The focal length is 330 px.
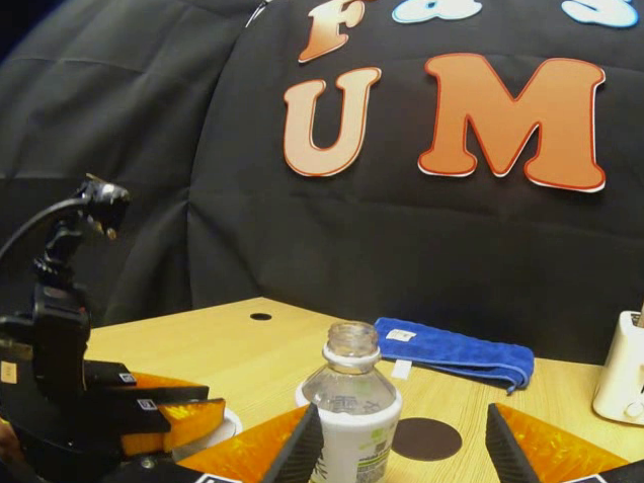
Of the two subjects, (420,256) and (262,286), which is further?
(262,286)

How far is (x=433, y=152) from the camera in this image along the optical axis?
58.4cm

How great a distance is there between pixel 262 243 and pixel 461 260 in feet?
1.683

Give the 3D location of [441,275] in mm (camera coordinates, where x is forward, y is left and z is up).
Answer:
(588, -227, -74)

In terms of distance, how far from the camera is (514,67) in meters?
0.477

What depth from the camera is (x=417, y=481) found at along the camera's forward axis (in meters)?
0.219

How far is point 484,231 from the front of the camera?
1.742 feet

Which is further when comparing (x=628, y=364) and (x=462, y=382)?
(x=462, y=382)

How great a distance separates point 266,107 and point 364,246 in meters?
0.562

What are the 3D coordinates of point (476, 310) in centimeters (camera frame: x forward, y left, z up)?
(55.0, -28.7, -14.6)

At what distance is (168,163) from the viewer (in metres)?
0.913

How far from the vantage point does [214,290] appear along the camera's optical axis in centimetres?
93.6

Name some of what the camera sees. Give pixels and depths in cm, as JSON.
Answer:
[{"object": "dark round coaster", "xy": [426, 438], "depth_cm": 28.6}, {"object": "bottle", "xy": [355, 434], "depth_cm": 13.8}, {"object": "folded blue towel", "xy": [457, 353], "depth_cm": 46.7}]

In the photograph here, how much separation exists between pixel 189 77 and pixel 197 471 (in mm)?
1204

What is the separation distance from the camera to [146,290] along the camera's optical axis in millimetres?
842

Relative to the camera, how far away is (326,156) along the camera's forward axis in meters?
0.742

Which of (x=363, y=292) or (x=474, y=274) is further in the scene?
(x=363, y=292)

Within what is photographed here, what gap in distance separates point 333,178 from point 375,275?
26.5 centimetres
